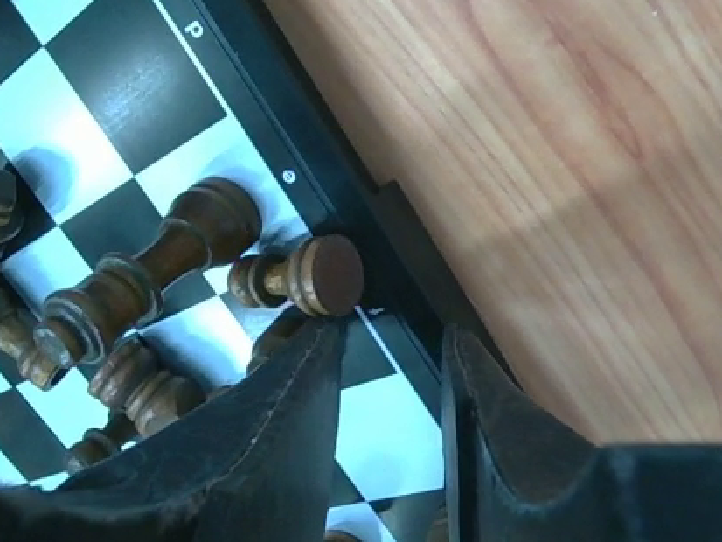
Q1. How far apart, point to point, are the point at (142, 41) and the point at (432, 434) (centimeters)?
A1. 10.1

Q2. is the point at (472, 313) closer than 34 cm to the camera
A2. yes

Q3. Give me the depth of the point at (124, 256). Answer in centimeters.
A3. 13.3

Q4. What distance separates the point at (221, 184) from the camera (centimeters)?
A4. 15.3

